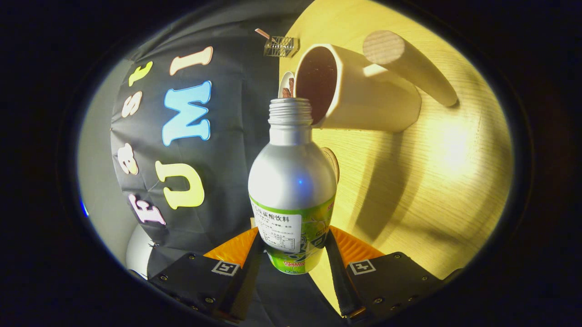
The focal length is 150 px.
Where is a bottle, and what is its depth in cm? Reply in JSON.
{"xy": [292, 176], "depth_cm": 8.2}
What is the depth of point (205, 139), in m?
0.615
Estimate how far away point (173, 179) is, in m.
0.605
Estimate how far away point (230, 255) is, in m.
0.086
